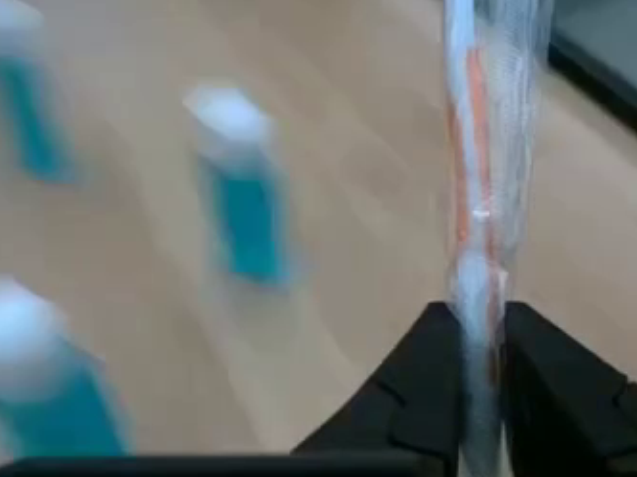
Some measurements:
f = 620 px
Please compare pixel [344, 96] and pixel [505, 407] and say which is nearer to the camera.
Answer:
Pixel [505, 407]
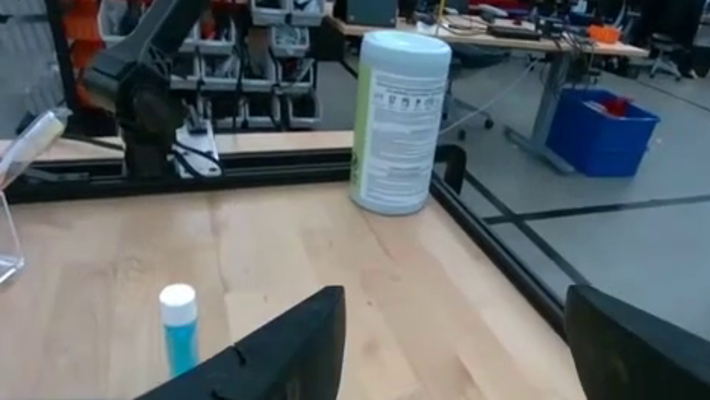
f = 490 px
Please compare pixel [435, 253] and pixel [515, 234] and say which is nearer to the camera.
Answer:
Pixel [435, 253]
